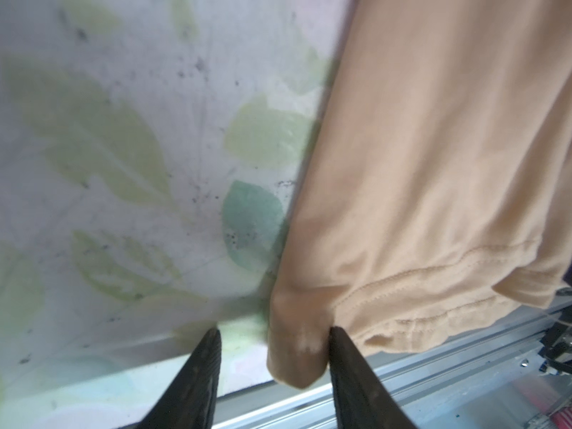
true distance pixel x=410, y=232 to the tan cloth near x=444, y=167 = 1 inch
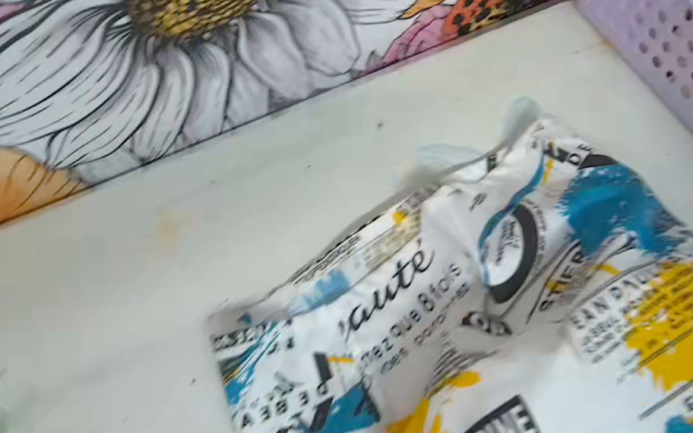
true distance pixel x=331, y=108 to pixel x=542, y=409 = 10 inches
